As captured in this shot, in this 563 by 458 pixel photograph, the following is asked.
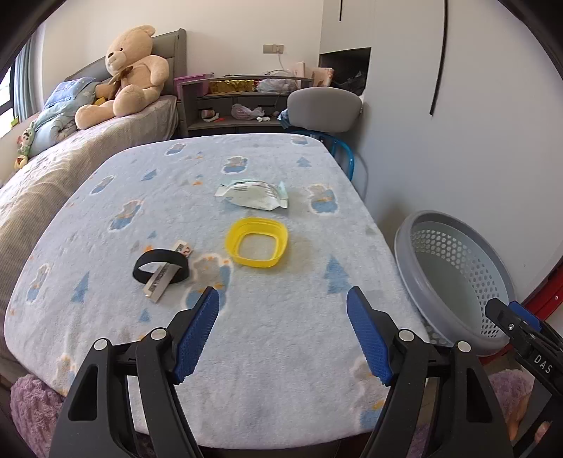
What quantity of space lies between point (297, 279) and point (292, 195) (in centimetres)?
17.1

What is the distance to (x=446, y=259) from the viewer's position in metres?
0.354

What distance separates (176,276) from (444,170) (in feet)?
2.170

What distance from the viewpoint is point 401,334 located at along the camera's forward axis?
2.84 inches

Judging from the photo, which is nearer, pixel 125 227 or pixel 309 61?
pixel 125 227

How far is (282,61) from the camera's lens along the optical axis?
4.536 feet

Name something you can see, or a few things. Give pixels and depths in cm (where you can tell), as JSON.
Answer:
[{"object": "black band", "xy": [160, 270]}, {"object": "yellow ring", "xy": [257, 241]}, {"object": "table", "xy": [106, 317], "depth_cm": 17.6}, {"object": "gray basket", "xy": [454, 282], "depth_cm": 34.7}, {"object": "crumpled wrapper", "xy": [252, 194], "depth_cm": 31.4}]

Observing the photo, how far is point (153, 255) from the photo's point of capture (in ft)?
0.653

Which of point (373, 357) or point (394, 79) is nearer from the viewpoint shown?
point (373, 357)

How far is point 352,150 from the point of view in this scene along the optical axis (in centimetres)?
105.7

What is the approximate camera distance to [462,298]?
0.325 m

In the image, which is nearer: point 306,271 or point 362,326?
point 362,326

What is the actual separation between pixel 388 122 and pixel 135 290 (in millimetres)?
925

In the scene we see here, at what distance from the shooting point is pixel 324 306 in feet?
0.708

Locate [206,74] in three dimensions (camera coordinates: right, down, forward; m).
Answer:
(-0.572, -1.240, 1.191)

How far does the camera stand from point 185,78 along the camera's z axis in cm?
109.6

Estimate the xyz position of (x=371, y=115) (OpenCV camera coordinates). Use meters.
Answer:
(0.402, -0.569, 0.804)

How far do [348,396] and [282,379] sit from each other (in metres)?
0.062
